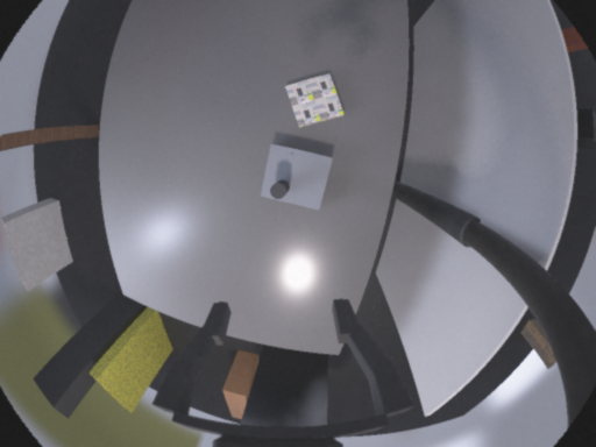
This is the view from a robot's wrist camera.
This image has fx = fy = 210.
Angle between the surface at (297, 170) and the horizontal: 0°
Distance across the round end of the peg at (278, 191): 3.1 cm
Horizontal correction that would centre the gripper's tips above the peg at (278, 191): 6.0 cm
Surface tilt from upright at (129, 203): 90°
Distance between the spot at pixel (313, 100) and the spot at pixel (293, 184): 18.5 cm
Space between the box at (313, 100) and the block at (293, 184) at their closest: 4.8 cm
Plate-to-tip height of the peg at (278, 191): 5.0 cm
